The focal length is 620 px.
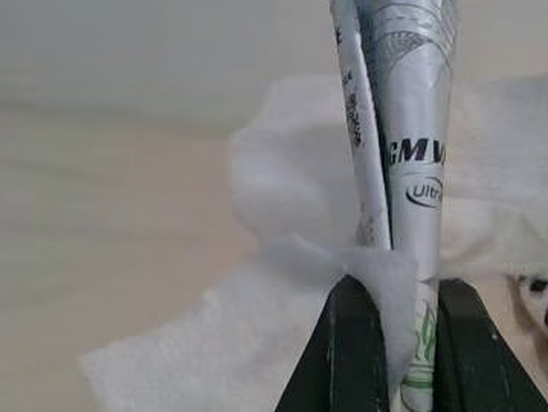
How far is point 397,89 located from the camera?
0.103 metres

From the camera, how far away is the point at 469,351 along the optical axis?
77 millimetres

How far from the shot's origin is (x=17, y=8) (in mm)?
893

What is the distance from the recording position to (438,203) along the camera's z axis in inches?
3.69

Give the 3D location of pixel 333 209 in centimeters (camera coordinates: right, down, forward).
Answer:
(1.3, 0.1, 13.5)

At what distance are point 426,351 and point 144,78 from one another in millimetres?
875

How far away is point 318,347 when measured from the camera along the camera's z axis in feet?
0.264

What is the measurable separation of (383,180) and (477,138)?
0.152 ft

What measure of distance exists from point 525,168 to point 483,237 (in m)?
0.019

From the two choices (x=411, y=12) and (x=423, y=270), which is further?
(x=411, y=12)

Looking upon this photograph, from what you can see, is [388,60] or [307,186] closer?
[388,60]

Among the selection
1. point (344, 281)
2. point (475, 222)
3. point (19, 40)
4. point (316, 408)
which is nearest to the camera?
point (316, 408)

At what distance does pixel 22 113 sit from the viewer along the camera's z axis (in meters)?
0.914

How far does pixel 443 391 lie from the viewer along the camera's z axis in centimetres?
7.7

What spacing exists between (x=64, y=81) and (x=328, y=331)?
920 mm

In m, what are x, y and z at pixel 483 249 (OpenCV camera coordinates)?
(0.043, 0.009, 0.125)

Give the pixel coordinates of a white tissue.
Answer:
(240, 383)

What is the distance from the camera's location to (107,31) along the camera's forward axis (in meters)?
0.887

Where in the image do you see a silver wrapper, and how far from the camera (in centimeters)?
(400, 136), 9.9 centimeters
